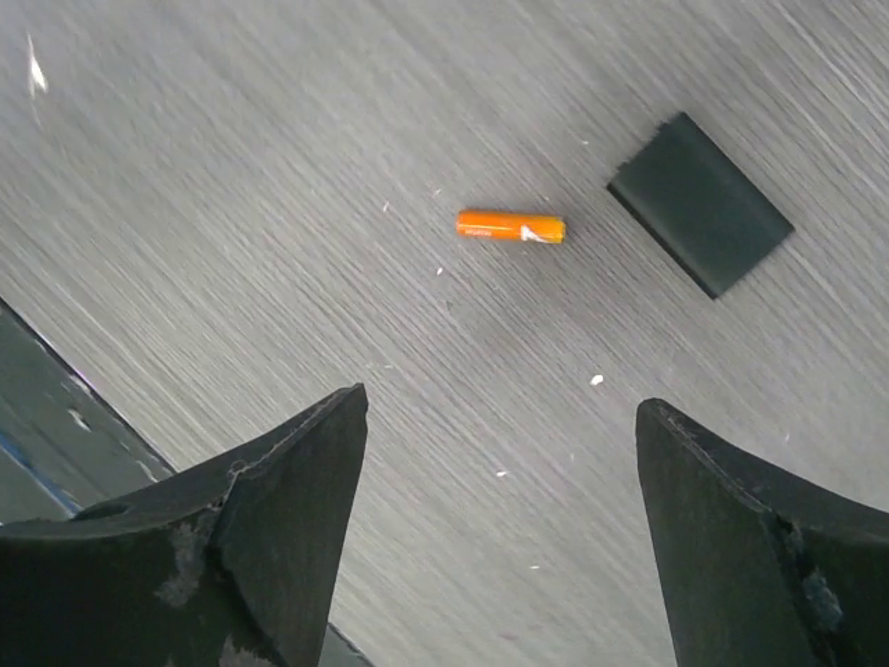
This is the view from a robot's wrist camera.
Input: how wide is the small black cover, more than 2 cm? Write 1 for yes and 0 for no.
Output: 1
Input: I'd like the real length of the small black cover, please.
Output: 6.1 cm
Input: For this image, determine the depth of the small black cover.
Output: 22.5 cm
